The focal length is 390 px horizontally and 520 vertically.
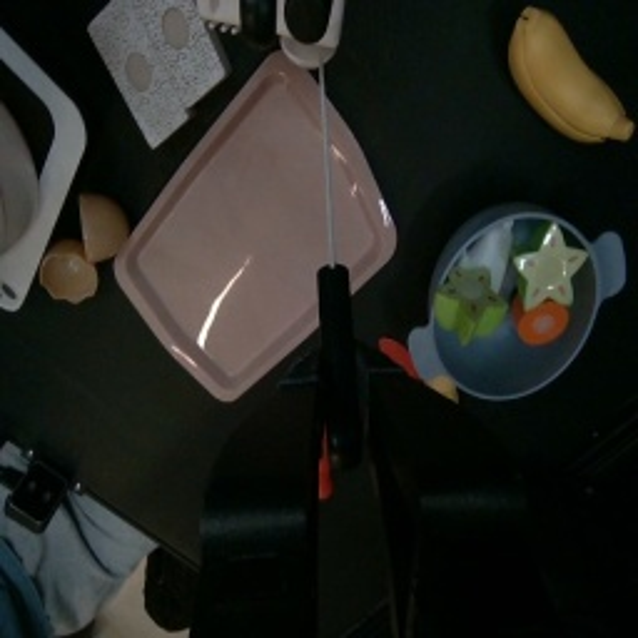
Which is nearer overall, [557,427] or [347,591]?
[557,427]

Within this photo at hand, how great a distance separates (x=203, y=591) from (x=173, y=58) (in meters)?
0.278

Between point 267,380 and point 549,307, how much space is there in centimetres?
25.4

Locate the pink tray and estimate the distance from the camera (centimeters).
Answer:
(262,228), 33.7 centimeters

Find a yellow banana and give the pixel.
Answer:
(569, 73)

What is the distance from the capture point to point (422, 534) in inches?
2.86

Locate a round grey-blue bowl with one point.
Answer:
(524, 302)

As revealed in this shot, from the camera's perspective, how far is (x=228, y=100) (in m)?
0.300

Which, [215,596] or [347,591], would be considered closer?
[215,596]

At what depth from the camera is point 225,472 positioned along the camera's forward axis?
77mm

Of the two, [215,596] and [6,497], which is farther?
[6,497]

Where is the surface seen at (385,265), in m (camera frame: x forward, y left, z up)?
(0.343, -0.056, 0.034)

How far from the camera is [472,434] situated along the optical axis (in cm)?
8.2

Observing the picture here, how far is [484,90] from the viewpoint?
0.288 metres

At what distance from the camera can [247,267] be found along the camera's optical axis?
1.154ft

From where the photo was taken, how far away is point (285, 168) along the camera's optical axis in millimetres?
317

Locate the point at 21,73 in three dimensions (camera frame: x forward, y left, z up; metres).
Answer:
(0.270, 0.209, 0.127)

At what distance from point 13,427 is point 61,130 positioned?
0.302 meters

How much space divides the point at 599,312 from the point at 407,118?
0.219 m

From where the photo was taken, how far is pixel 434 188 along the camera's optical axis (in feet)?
1.036
